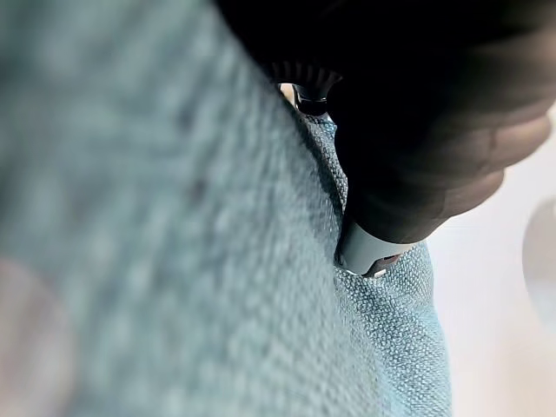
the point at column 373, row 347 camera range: 0.104m
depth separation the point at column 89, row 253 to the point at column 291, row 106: 0.036m
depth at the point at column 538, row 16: 0.037m
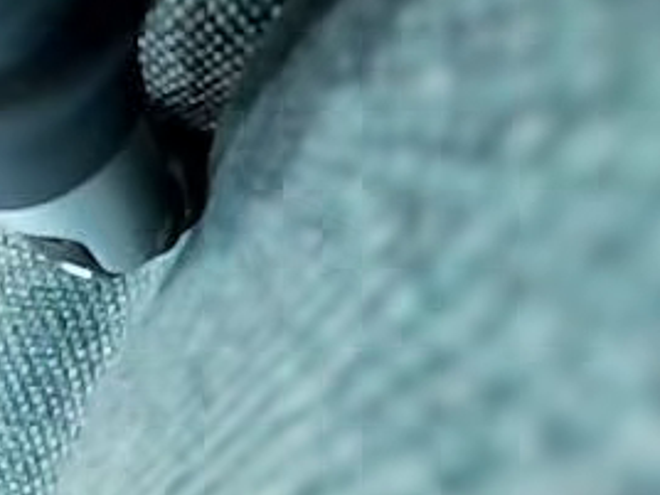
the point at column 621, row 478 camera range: 0.049m
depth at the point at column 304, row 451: 0.066m
